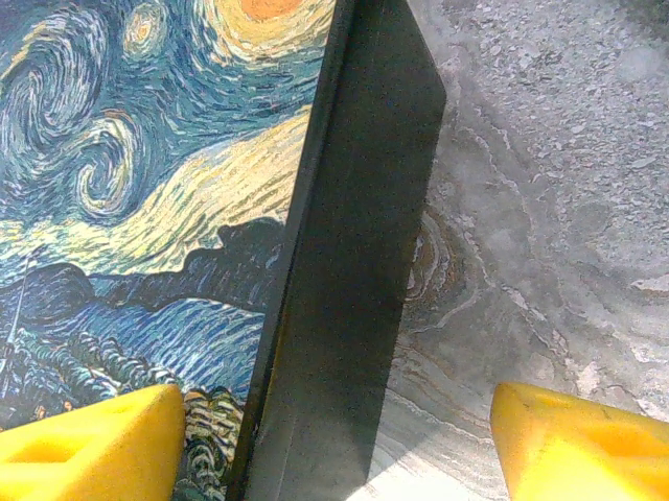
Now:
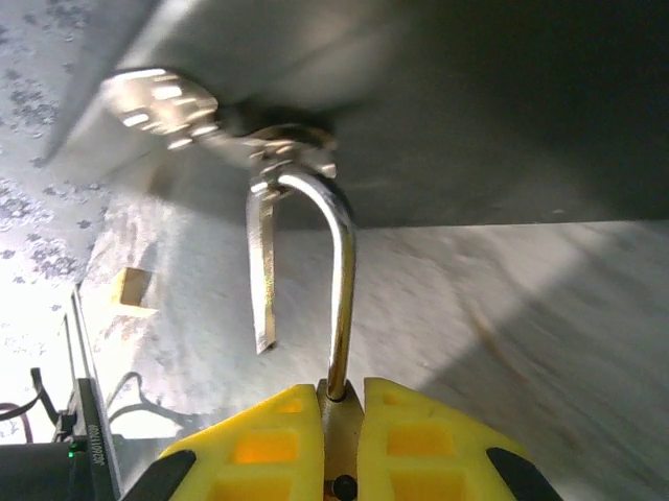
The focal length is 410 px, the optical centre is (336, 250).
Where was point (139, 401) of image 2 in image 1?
out of view
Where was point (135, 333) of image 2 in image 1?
out of view
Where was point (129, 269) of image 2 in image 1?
out of view
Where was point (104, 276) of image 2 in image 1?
out of view
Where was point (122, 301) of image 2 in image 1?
out of view
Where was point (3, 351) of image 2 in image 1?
out of view
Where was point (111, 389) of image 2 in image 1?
out of view
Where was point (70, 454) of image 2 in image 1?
out of view
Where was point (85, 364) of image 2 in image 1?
out of view
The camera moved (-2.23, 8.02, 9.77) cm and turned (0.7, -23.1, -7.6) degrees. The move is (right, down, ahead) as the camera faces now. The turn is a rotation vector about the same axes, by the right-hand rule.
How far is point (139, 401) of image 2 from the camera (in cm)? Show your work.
Same point in image 1: out of view, so can't triangulate
Depth ≈ 25.6 cm
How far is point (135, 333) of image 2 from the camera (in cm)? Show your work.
Same point in image 1: out of view, so can't triangulate
Depth ≈ 29.3 cm
